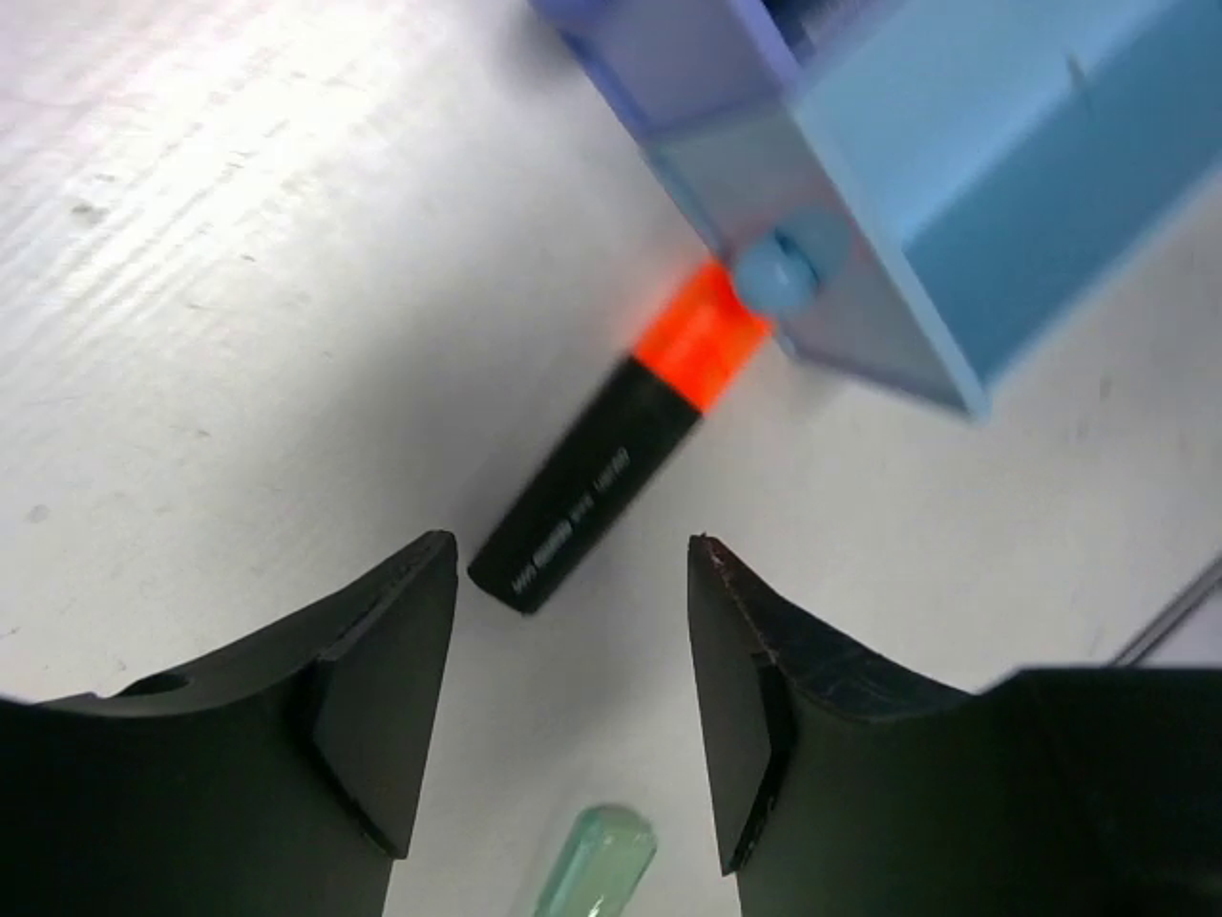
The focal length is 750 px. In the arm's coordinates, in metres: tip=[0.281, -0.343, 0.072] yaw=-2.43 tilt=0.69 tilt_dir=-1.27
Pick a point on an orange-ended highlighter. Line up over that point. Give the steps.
Orange-ended highlighter: at (707, 335)
Going straight down, the gripper lands at: (511, 474)
Gap right in the image ≈ 0.048 m
Gap up in the image ≈ 0.038 m
Image right, in the arm's axes = (cos(yaw), sin(yaw)) = (cos(-2.43), sin(-2.43)) = (-0.757, -0.653)
Image up, in the arm's axes = (-sin(yaw), cos(yaw)) = (0.653, -0.757)
Move = gap right * image right + gap up * image up = 0.048 * (-0.757, -0.653) + 0.038 * (0.653, -0.757) = (-0.012, -0.060) m
New position = tip + move = (0.281, -0.343) + (-0.012, -0.060) = (0.269, -0.403) m
Length of the move = sqrt((-0.012)^2 + (-0.060)^2) = 0.061 m
Lined up before the move (within 0.02 m)? 0.061 >= 0.02, so no
